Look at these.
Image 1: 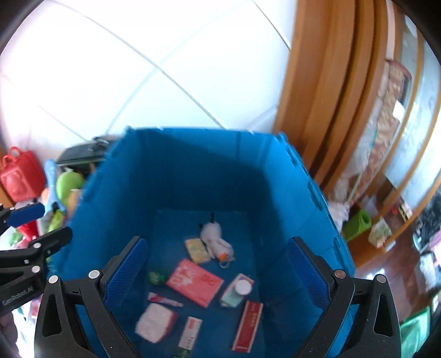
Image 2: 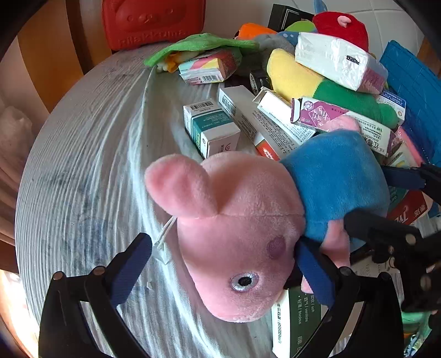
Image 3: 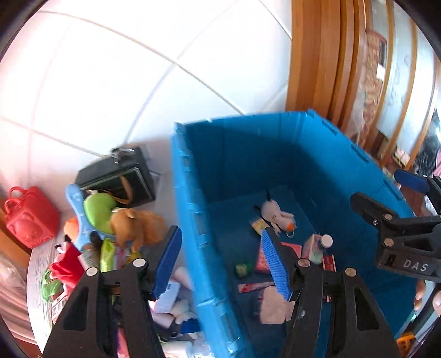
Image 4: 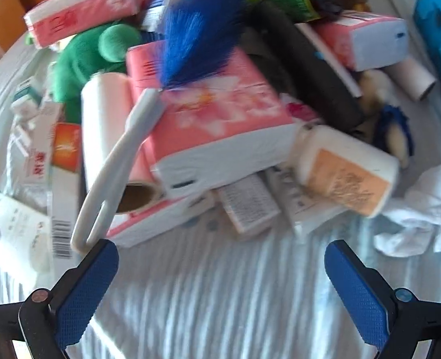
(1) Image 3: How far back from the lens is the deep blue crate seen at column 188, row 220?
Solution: around 20.0 centimetres
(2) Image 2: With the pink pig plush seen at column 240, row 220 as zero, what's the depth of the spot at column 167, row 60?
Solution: around 12.2 centimetres
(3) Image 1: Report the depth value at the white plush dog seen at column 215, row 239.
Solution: around 45.2 centimetres
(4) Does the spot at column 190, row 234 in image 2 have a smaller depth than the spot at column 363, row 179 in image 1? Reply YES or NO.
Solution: YES
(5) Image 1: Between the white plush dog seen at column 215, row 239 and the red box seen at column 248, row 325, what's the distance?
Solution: around 25.2 centimetres
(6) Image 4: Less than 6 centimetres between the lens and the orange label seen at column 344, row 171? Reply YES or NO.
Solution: NO
